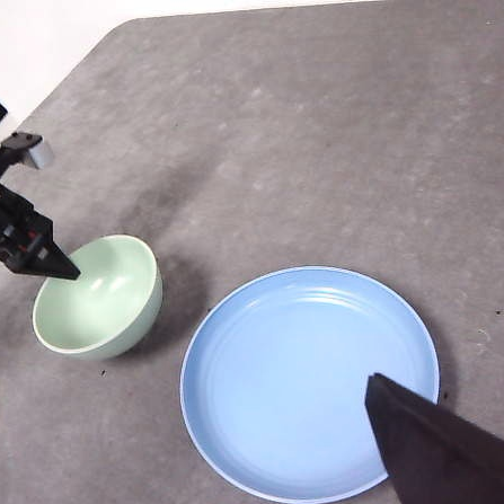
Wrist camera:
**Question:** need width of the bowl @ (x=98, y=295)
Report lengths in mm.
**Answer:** about 131 millimetres

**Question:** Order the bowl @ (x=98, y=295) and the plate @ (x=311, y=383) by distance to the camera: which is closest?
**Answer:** the plate

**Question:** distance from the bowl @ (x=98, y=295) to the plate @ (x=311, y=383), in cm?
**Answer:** about 23.7 centimetres

